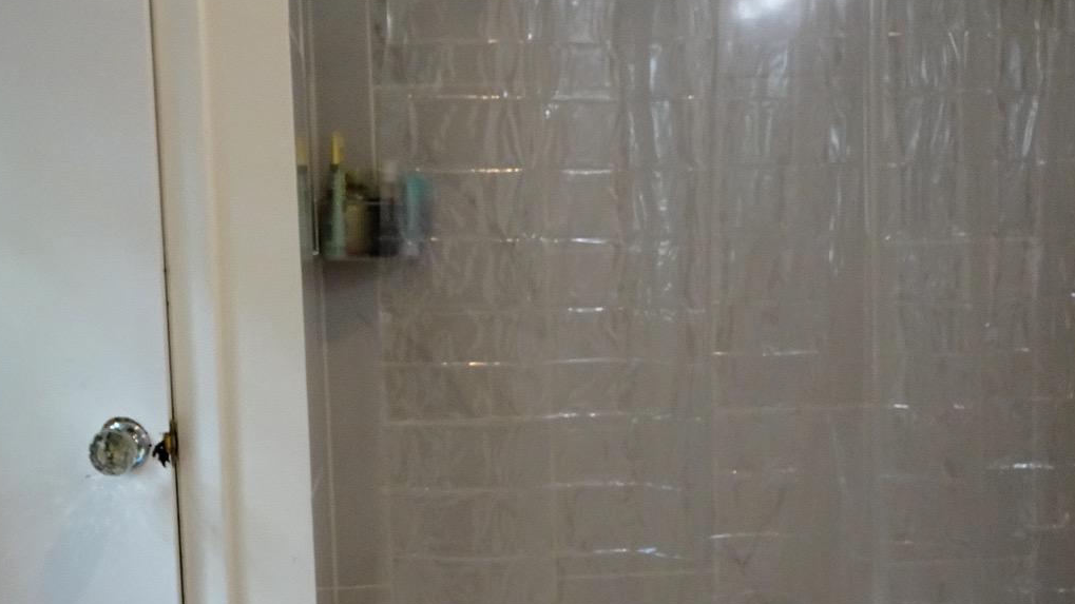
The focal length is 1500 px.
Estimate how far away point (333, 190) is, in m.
2.59
